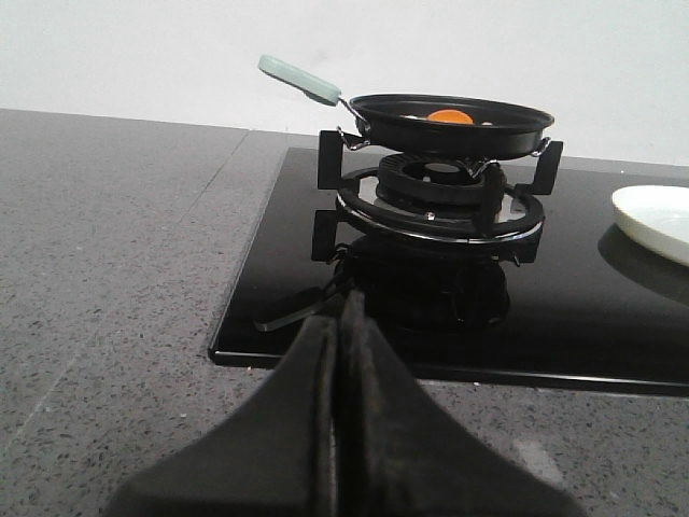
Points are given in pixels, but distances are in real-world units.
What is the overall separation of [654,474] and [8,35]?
0.79 meters

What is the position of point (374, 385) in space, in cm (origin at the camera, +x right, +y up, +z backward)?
(0.5, -2.5, -8.9)

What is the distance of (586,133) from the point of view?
73.2 centimetres

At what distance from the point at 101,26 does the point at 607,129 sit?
0.68 m

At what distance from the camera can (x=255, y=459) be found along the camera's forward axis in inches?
2.47

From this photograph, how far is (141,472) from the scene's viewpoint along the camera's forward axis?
190mm

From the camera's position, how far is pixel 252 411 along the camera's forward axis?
0.08 metres

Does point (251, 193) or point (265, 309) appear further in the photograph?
point (251, 193)

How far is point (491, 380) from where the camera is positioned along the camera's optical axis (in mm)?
255

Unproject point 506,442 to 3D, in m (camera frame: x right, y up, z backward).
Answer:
(0.066, -0.085, -0.218)

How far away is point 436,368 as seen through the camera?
0.26 m

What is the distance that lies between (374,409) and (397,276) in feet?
0.86

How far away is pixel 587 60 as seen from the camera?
69.1 centimetres

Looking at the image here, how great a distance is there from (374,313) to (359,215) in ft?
0.46

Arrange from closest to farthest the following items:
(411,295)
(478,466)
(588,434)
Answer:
(478,466), (588,434), (411,295)

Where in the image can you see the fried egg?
(451,114)

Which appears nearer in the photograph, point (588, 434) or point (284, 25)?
point (588, 434)

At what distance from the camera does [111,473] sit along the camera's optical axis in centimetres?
18.8
